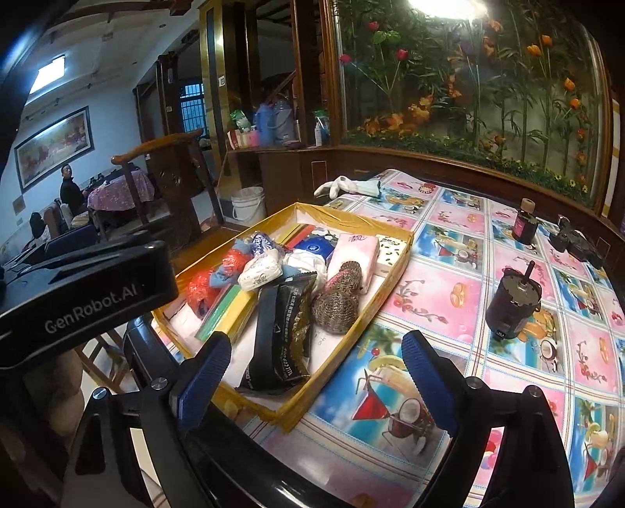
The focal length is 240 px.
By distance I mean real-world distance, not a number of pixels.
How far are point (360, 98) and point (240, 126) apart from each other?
107.8 cm

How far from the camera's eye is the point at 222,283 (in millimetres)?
281

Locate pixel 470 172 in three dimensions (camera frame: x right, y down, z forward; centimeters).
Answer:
(85.1, -52.9, 106.4)

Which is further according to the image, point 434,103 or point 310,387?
point 434,103

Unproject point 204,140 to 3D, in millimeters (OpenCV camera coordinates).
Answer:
(-2059, -2362, 3641)

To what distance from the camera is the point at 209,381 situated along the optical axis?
80 millimetres

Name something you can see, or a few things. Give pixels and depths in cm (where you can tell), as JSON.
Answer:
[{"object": "small dark bottle", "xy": [525, 222]}, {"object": "brown knitted pouch", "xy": [337, 301], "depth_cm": 23.2}, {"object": "table", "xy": [384, 404], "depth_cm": 18.5}, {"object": "white glove", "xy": [340, 185], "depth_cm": 56.7}, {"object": "blue pack", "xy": [314, 245], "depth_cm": 35.0}, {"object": "shallow yellow-rimmed box", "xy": [395, 257]}]

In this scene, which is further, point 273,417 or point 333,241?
point 333,241

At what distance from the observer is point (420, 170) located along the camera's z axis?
124.6 cm

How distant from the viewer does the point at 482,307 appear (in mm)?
263

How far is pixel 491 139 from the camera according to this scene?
3.104 feet

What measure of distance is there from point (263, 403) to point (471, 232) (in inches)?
18.82

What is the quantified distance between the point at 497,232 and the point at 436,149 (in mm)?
1034

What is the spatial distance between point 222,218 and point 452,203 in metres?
1.035

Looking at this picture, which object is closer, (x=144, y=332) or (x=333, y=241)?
(x=144, y=332)

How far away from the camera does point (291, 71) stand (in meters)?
1.580

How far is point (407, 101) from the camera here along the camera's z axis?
1.102 meters

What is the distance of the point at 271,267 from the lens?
0.840ft
